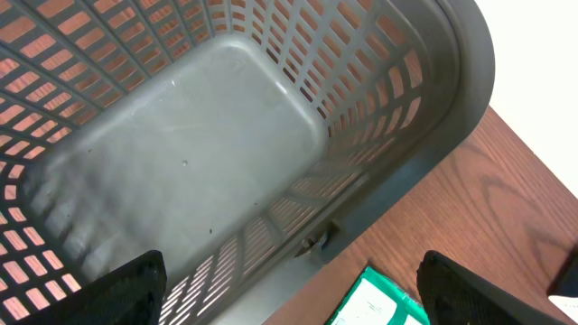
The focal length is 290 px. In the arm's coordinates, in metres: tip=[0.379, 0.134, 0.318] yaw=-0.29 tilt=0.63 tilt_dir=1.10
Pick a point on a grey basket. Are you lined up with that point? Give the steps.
Grey basket: pixel (203, 163)
Where the gripper would land if it went straight down: (259, 224)
Gap right in the image ≈ -0.080 m
Gap up in the image ≈ 0.082 m
Image right, in the arm's axes = (cos(yaw), sin(yaw)) = (cos(-0.29), sin(-0.29)) = (0.958, -0.286)
Image up, in the arm's axes = (-sin(yaw), cos(yaw)) = (0.286, 0.958)
Move = gap right × image right + gap up × image up = -0.080 × (0.958, -0.286) + 0.082 × (0.286, 0.958) = (-0.053, 0.101) m
Target = tip + move = (0.379, 0.134) + (-0.053, 0.101) = (0.326, 0.235) m
Length of the move = √((-0.053)² + 0.101²) = 0.114 m
Lined up (within 0.02 m)? 0.114 ≥ 0.02, so no
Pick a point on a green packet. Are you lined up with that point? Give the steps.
Green packet: pixel (376, 303)
Where the gripper would land if it went straight down: (259, 224)
Gap right in the image ≈ 0.164 m
Gap up in the image ≈ -0.110 m
Image right, in the arm's axes = (cos(yaw), sin(yaw)) = (cos(-0.29), sin(-0.29)) = (0.958, -0.286)
Image up, in the arm's axes = (-sin(yaw), cos(yaw)) = (0.286, 0.958)
Move = gap right × image right + gap up × image up = 0.164 × (0.958, -0.286) + (-0.110) × (0.286, 0.958) = (0.126, -0.152) m
Target = tip + move = (0.379, 0.134) + (0.126, -0.152) = (0.505, -0.018) m
Length of the move = √(0.126² + (-0.152)²) = 0.197 m
Lined up (within 0.02 m)? 0.197 ≥ 0.02, so no
